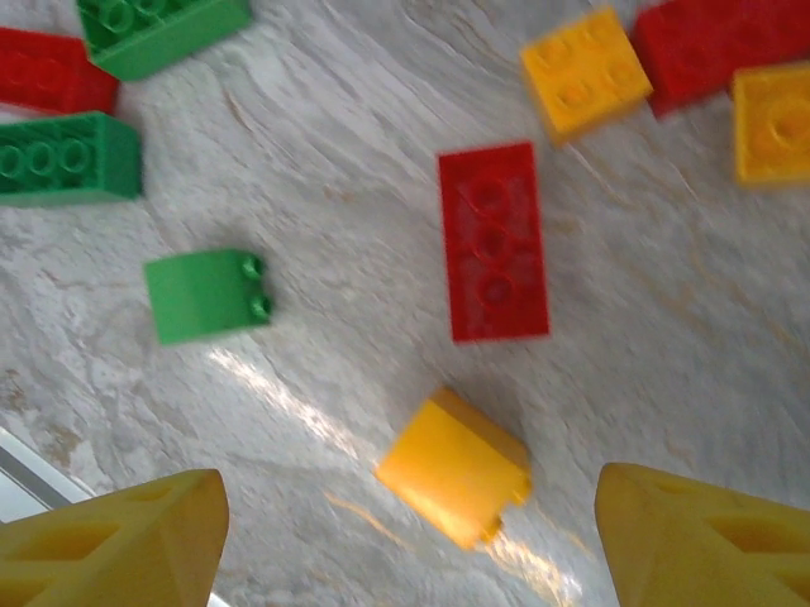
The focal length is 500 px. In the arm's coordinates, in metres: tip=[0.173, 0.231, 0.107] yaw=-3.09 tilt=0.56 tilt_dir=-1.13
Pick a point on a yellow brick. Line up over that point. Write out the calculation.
Yellow brick: pixel (454, 469)
Where the gripper would land: (457, 431)
Offset right in the image ≈ -0.002 m
Offset up in the image ≈ -0.012 m
Image right, in the arm's axes = (cos(yaw), sin(yaw)) = (cos(-3.09), sin(-3.09)) = (-0.999, -0.052)
Image up, in the arm's axes = (-sin(yaw), cos(yaw)) = (0.052, -0.999)
Move = offset right · image right + offset up · image up = -0.002 · (-0.999, -0.052) + (-0.012) · (0.052, -0.999) = (0.001, 0.012) m
Target = tip + move = (0.173, 0.231) + (0.001, 0.012) = (0.174, 0.243) m
Distance to move = √(0.001² + 0.012²) = 0.012 m
Lined up to begin with (within 0.02 m)? 0.012 < 0.02, so yes
